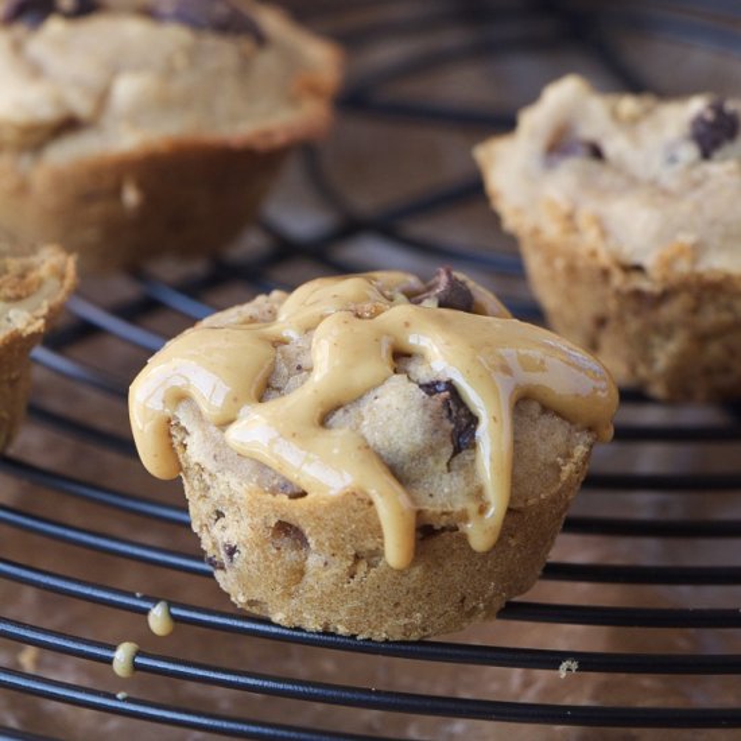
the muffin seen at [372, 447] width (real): 1.8 inches
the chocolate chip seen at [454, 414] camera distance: 7.2 inches
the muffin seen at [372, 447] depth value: 7.2 inches
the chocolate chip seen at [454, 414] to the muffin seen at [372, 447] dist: 0.4 inches
